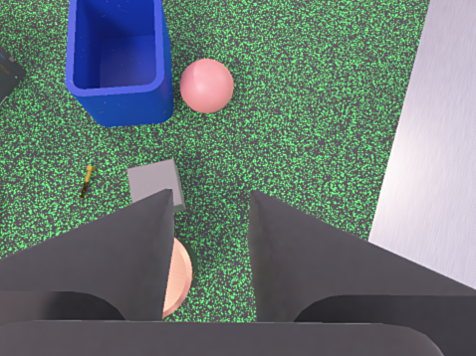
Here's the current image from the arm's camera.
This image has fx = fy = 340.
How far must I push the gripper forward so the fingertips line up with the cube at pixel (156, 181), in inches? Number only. 9.3
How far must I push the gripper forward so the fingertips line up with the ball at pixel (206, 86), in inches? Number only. 11.4
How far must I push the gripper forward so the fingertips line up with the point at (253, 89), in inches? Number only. 14.0
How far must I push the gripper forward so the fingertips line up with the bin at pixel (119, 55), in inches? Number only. 15.0
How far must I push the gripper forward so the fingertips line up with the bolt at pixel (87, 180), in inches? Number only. 10.8
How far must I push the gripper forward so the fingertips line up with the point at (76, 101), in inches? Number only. 13.5
